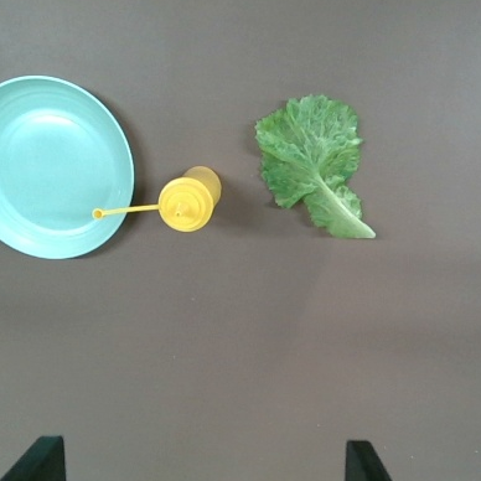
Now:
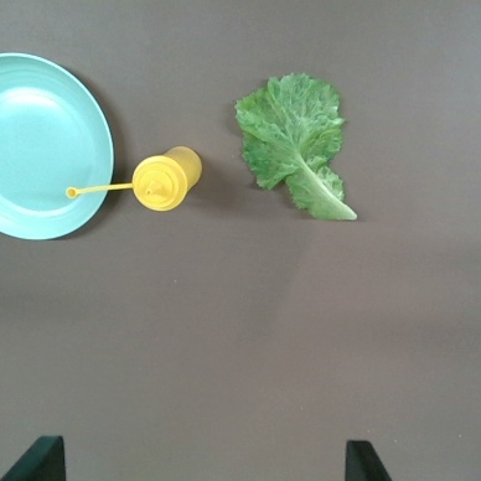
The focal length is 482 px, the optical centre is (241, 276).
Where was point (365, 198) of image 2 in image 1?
[382, 217]
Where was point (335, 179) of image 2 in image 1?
[353, 197]
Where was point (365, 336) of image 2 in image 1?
[381, 352]
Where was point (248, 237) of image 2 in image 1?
[266, 255]
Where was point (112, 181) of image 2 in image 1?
[133, 201]
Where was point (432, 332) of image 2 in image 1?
[448, 348]
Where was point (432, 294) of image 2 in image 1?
[448, 310]
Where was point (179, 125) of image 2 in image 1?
[198, 146]
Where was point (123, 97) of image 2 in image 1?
[143, 118]
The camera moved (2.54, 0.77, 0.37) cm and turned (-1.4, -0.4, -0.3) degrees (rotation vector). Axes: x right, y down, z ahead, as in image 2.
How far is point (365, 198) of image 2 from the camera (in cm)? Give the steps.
In image 1: (382, 217)
Lens distortion: small
Without the rotation = (382, 217) rotated by (1.4, 0.4, 0.3) degrees = (386, 206)
Disparity in x = 386 − 365 = 21 px
Pixels from centre = 386 − 241 = 145 px
Depth = (focal length × move right − pixels from centre × move ahead) ÷ disparity = (482 × 2.54 − 145 × 0.37) ÷ 21 = (1224.28 − 53.65) ÷ 21 = 1170.63 ÷ 21 = 55.7 cm
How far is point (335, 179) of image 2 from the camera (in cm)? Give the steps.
In image 1: (353, 197)
Lens distortion: small
Without the rotation = (353, 197) rotated by (1.4, 0.4, 0.3) degrees = (357, 185)
Disparity in x = 357 − 335 = 22 px
Pixels from centre = 357 − 241 = 116 px
Depth = (focal length × move right − pixels from centre × move ahead) ÷ disparity = (482 × 2.54 − 116 × 0.37) ÷ 22 = (1224.28 − 42.92) ÷ 22 = 1181.36 ÷ 22 = 53.7 cm
